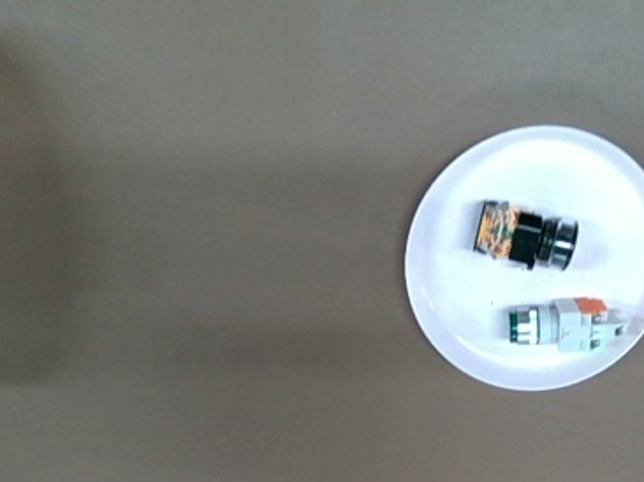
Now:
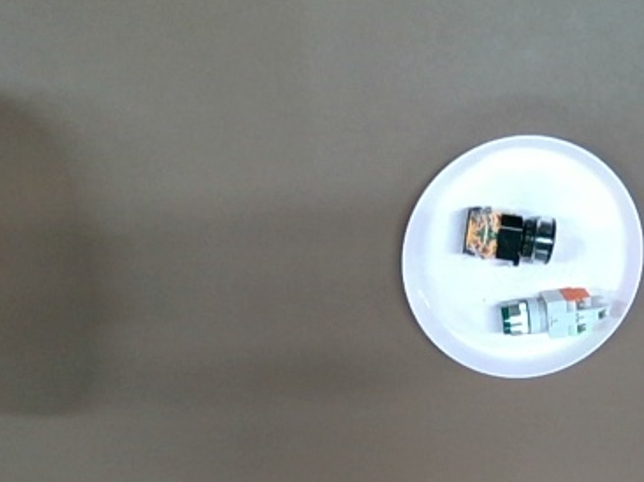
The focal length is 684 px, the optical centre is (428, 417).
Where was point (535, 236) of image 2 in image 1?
[554, 239]
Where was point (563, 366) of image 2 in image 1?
[571, 382]
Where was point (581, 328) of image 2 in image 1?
[594, 343]
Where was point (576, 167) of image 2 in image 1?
[606, 167]
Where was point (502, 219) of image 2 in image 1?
[519, 216]
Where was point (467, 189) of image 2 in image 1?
[484, 180]
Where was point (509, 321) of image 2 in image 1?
[517, 328]
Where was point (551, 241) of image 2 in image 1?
[571, 246]
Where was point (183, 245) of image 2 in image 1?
[168, 214]
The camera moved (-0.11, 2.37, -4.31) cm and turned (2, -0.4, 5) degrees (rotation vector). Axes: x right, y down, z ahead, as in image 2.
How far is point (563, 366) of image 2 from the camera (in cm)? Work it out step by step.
Same point in image 1: (571, 382)
Lens distortion: small
Without the rotation = (571, 382) rotated by (-2, 0.4, -5) degrees = (573, 393)
Disparity in y = 393 - 366 = 27 px
Pixels from centre = 393 - 417 = -24 px
Depth = (focal length * move down - pixels from centre * move ahead) / disparity = (684 * 2.37 - (-24) * (-4.31)) / 27 = (1621.08 - 103.44) / 27 = 1517.64 / 27 = 56.2 cm
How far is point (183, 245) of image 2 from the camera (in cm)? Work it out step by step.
Same point in image 1: (168, 214)
Lens distortion: small
Without the rotation = (168, 214) rotated by (-2, 0.4, -5) degrees = (160, 263)
Disparity in x = 160 - 183 = -23 px
Pixels from centre = 160 - 428 = -268 px
Depth = (focal length * move right - pixels from centre * move ahead) / disparity = (684 * (-0.11) - (-268) * (-4.31)) / (-23) = (-75.24 - 1155.08) / (-23) = -1230.32 / (-23) = 53.5 cm
